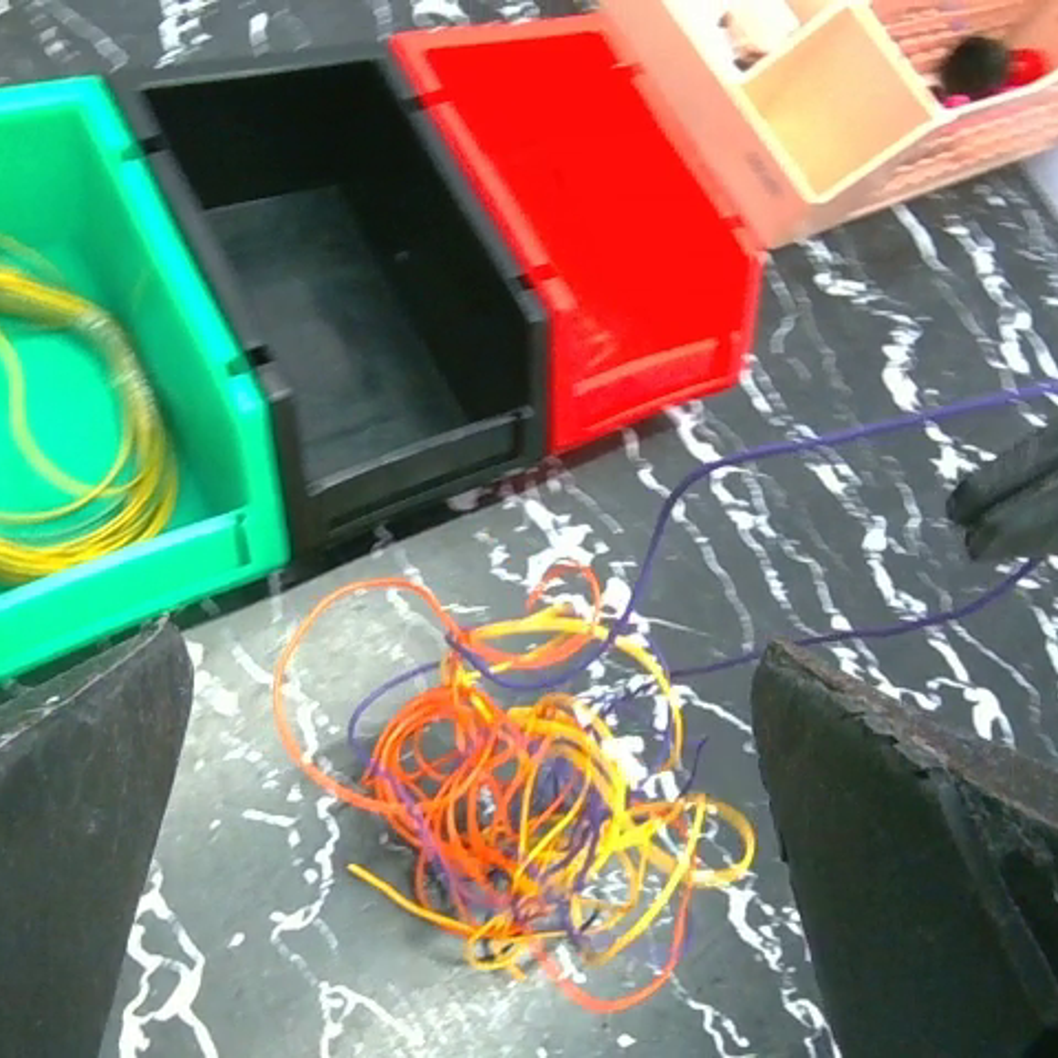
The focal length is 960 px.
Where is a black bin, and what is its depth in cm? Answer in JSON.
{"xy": [366, 281], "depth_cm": 43.8}
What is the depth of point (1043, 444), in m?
0.16
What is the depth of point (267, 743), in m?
0.35
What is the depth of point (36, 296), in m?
0.36
